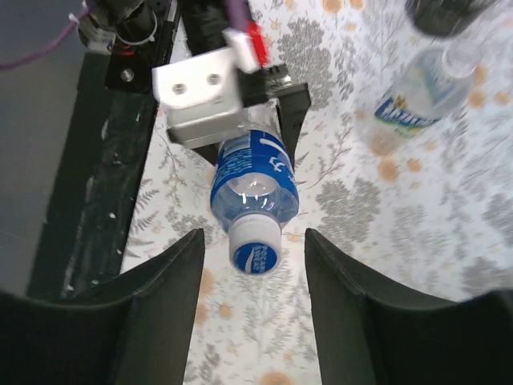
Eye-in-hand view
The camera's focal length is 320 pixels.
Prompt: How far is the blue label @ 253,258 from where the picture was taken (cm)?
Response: 17.6

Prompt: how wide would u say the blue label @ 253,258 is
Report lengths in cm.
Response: 1.7

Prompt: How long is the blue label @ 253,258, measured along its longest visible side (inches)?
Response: 1.0

